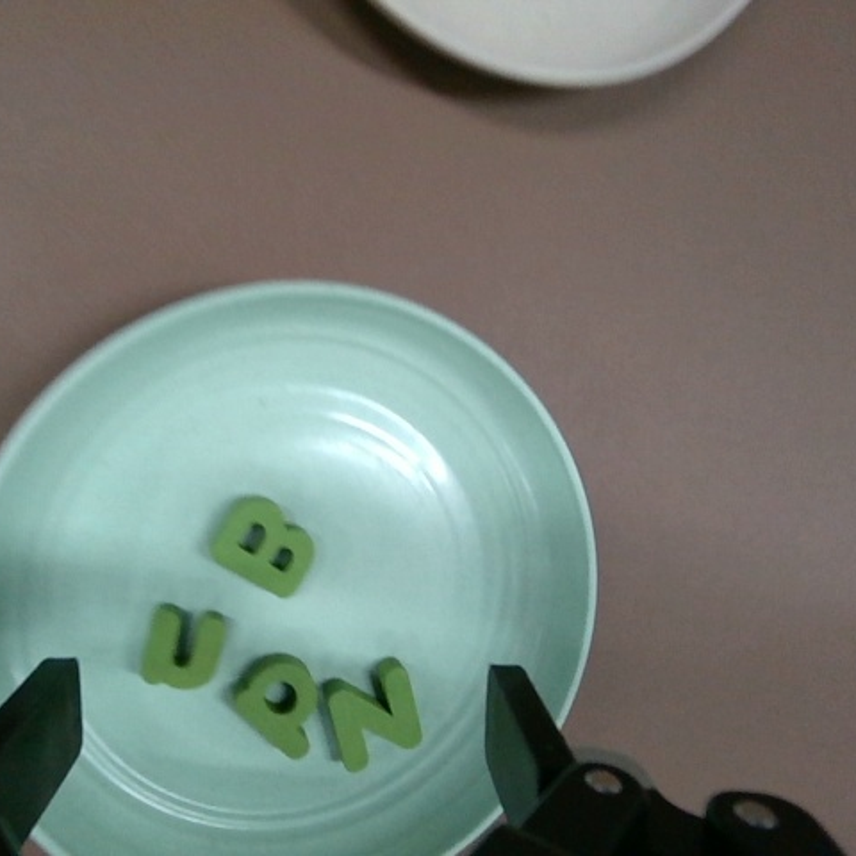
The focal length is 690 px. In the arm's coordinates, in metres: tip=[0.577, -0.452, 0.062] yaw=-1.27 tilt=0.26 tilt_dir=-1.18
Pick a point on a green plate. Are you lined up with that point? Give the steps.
Green plate: pixel (270, 411)
Spot straight below the gripper: (246, 615)
Offset right in the picture ≈ 0.008 m
Offset up in the picture ≈ 0.067 m
Picture right, in the arm's axes = (cos(yaw), sin(yaw)) = (cos(-1.27), sin(-1.27)) = (0.296, -0.955)
Picture up, in the arm's axes = (-sin(yaw), cos(yaw)) = (0.955, 0.296)
Move = offset right × picture right + offset up × picture up = 0.008 × (0.296, -0.955) + 0.067 × (0.955, 0.296) = (0.066, 0.012) m
New position = tip + move = (0.577, -0.452) + (0.066, 0.012) = (0.643, -0.440) m
Length of the move = √(0.066² + 0.012²) = 0.067 m
Lined up (within 0.02 m)? 0.067 ≥ 0.02, so no
